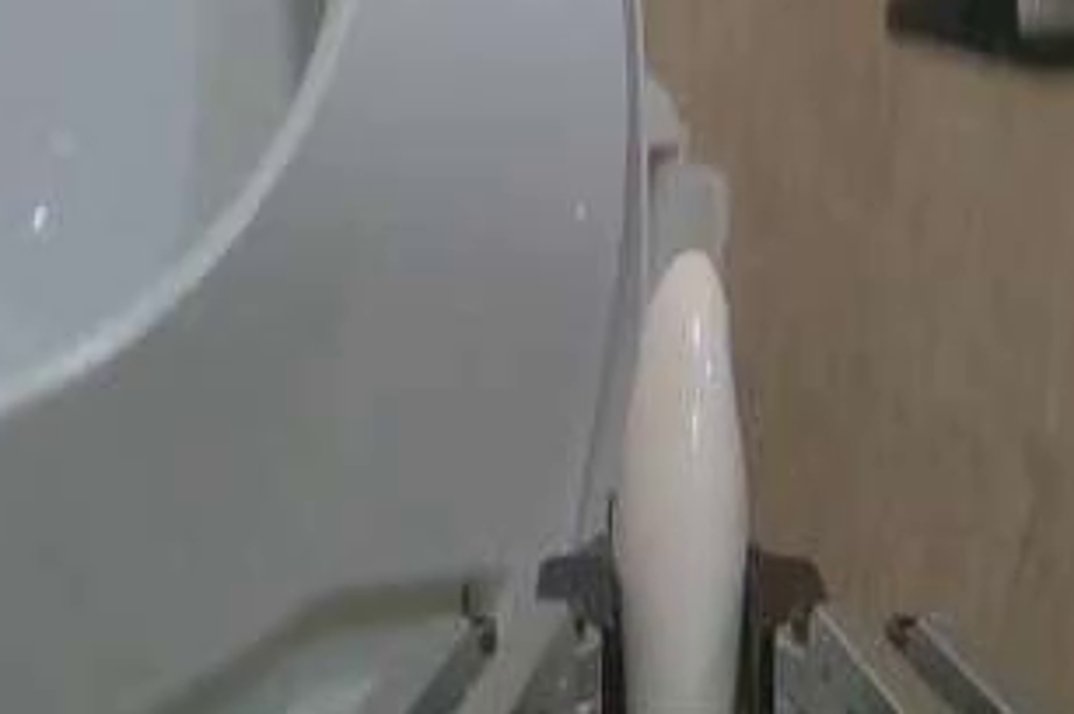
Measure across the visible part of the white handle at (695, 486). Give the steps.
Real span ≈ 2.1 cm
Opposite edges: (617, 486), (746, 486)
Span in the image = 746 - 617 = 129 px
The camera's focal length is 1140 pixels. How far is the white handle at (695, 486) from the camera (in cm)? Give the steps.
Depth = focal length × real span / span in the image = 1140 × 2.1 / 129 = 18.6 cm
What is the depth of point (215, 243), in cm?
23.8
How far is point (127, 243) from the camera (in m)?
0.27
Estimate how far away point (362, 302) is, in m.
0.26
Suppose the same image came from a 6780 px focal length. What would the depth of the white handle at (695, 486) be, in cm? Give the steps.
Depth = focal length × real span / span in the image = 6780 × 2.1 / 129 = 110.4 cm
